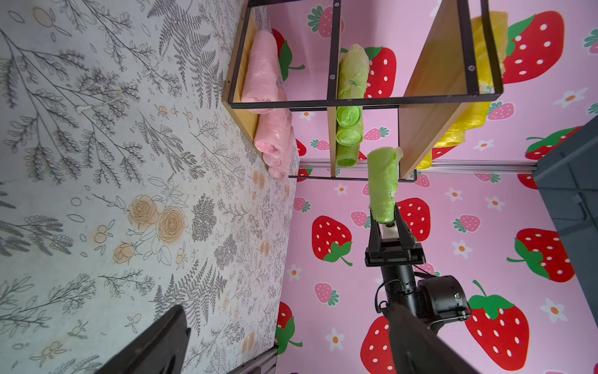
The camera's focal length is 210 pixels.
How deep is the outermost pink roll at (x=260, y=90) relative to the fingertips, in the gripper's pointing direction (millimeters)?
321 mm
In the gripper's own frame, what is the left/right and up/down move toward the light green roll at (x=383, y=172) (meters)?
0.151 m to the right, then 0.038 m down
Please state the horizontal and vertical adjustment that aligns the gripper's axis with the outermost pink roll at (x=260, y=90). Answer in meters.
0.052 m to the left, then 0.075 m up
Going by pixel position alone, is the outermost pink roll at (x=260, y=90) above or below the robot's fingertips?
above
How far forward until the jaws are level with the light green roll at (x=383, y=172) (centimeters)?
26.0 cm
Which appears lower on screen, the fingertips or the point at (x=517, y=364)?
the point at (x=517, y=364)
